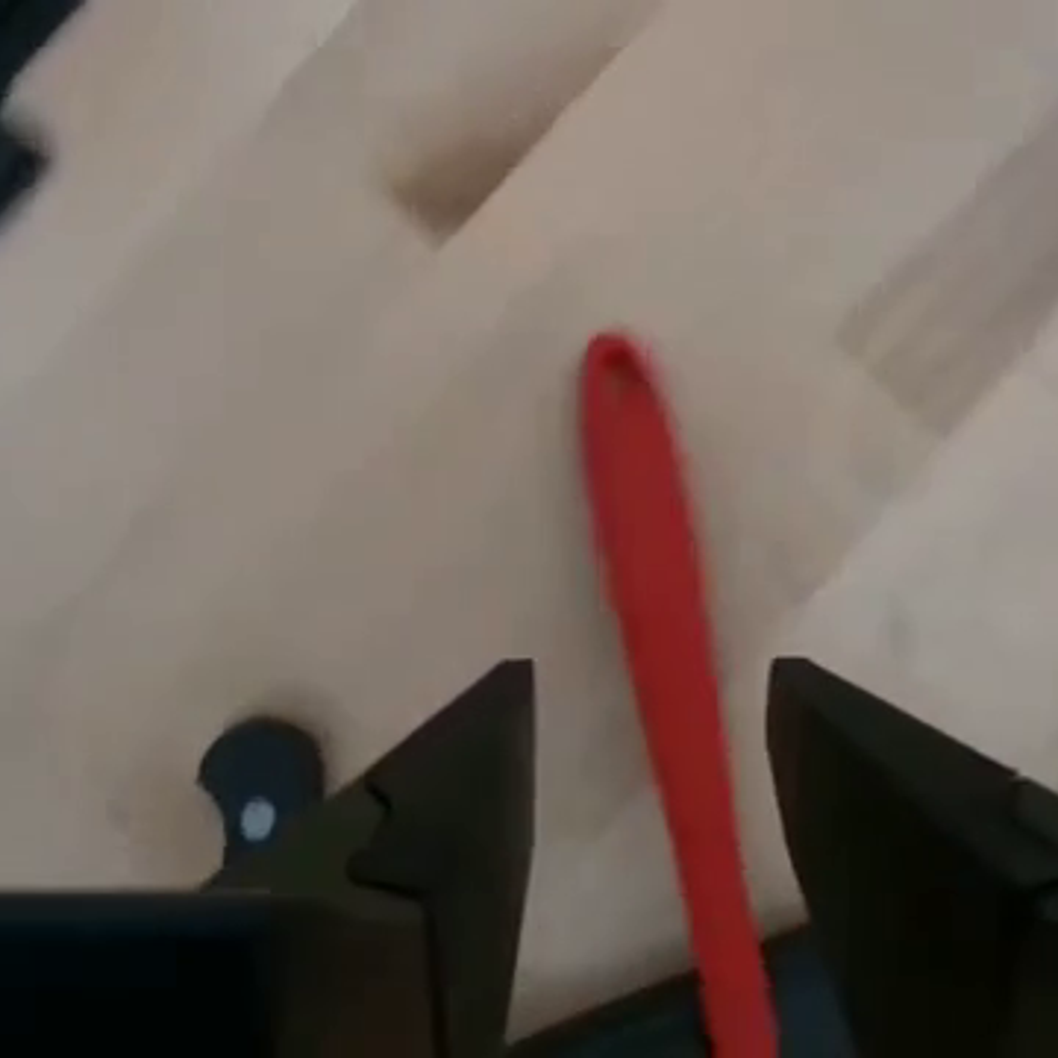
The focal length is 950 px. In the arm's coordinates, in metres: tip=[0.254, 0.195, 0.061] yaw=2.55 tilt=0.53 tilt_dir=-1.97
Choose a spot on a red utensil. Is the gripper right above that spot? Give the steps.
Red utensil: pixel (642, 530)
Going straight down, the gripper lands at: (653, 694)
Offset right in the picture ≈ -0.002 m
Offset up in the picture ≈ 0.028 m
Picture right, in the arm's axes = (cos(yaw), sin(yaw)) = (cos(2.55), sin(2.55)) = (-0.830, 0.558)
Picture up, in the arm's axes = (-sin(yaw), cos(yaw)) = (-0.558, -0.830)
Move = offset right × picture right + offset up × picture up = -0.002 × (-0.830, 0.558) + 0.028 × (-0.558, -0.830) = (-0.014, -0.024) m
Target = tip + move = (0.254, 0.195) + (-0.014, -0.024) = (0.240, 0.171) m
Distance to move = √((-0.014)² + (-0.024)²) = 0.028 m
Lined up (within 0.02 m)? 0.028 ≥ 0.02, so no
